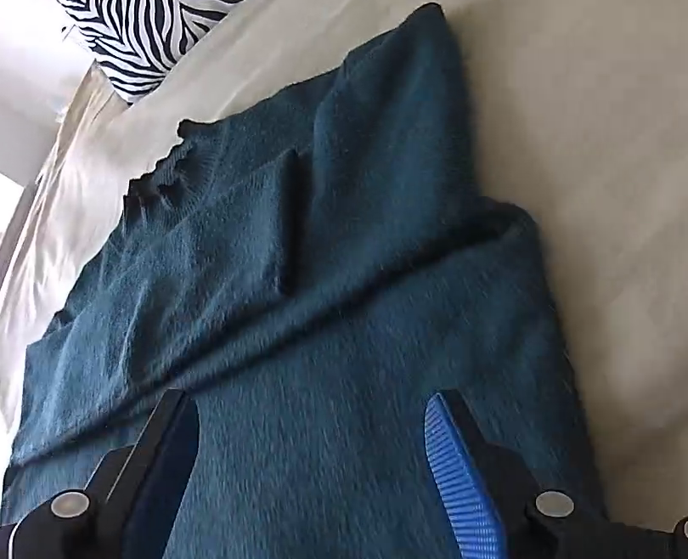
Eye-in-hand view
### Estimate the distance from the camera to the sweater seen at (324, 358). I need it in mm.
206 mm.

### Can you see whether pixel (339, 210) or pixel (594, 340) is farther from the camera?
Pixel (339, 210).

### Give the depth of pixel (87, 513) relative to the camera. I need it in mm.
70 mm.

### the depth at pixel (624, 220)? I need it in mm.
148 mm.

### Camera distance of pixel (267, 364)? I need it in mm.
229 mm.

